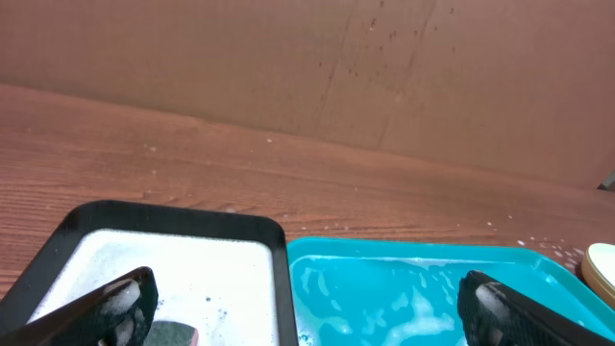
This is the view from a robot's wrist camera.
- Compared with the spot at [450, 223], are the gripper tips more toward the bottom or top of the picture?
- Bottom.
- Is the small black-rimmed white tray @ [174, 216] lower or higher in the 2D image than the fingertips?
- Higher.
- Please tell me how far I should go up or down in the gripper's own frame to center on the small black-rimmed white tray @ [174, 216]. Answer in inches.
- Down: 3.8 in.
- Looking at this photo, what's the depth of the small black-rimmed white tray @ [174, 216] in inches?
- About 11.9 in.
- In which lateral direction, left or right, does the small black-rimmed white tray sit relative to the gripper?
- Left.
